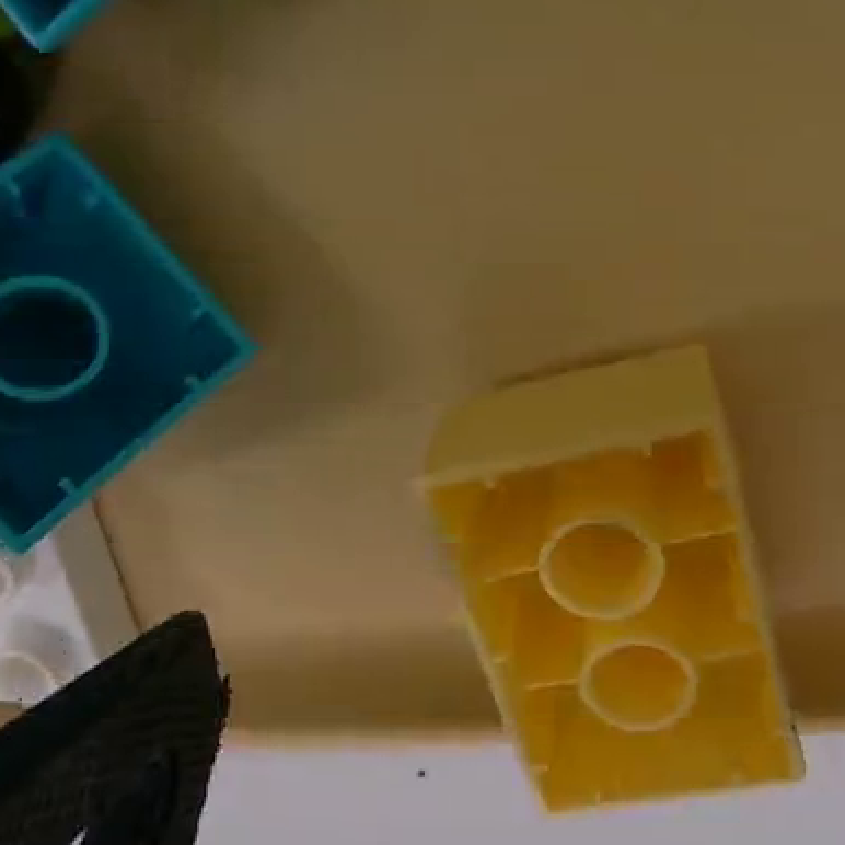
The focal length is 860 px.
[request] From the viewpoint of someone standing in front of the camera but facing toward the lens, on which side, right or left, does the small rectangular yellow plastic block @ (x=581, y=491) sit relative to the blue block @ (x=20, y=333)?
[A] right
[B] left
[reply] [B] left
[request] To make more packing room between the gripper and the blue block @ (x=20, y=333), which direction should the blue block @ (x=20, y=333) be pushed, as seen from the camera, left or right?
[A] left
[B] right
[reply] [A] left
